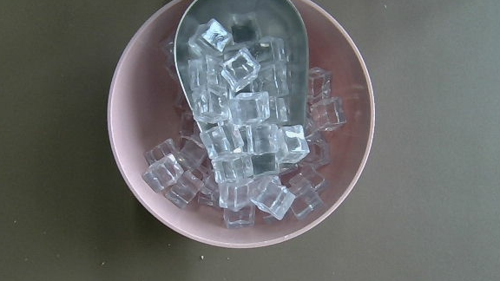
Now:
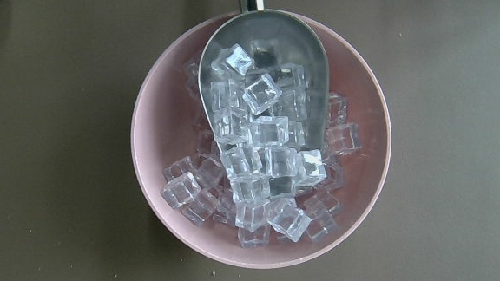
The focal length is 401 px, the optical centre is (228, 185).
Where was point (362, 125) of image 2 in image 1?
[346, 99]
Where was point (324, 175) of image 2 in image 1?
[306, 151]
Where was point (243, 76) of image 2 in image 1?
[221, 52]
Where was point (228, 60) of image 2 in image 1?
[205, 35]
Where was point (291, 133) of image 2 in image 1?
[272, 109]
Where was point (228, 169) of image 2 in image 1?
[209, 149]
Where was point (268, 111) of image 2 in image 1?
[248, 87]
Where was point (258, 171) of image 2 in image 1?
[239, 149]
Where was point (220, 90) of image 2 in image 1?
[197, 68]
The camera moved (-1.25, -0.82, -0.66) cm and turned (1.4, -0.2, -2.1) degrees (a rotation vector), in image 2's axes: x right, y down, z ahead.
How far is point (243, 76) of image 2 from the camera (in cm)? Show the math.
In image 1: (221, 52)
Lens distortion: small
With the camera's turn undone = (221, 52) rotated by (-1.4, 0.2, 2.1) degrees = (227, 63)
Disparity in x = 227 - 243 = -16 px
Pixels from centre = 227 - 228 = -1 px
Depth = (focal length * move right - pixels from centre * move ahead) / disparity = (401 * (-1.25) - (-1) * (-0.66)) / (-16) = (-501.25 - 0.66) / (-16) = -501.91 / (-16) = 31.4 cm
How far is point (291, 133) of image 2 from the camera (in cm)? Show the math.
In image 1: (272, 109)
Lens distortion: small
With the camera's turn undone = (272, 109) rotated by (-1.4, 0.2, 2.1) degrees = (276, 121)
Disparity in x = 276 - 291 = -15 px
Pixels from centre = 276 - 228 = 48 px
Depth = (focal length * move right - pixels from centre * move ahead) / disparity = (401 * (-1.25) - 48 * (-0.66)) / (-15) = (-501.25 - (-31.68)) / (-15) = -469.57 / (-15) = 31.3 cm
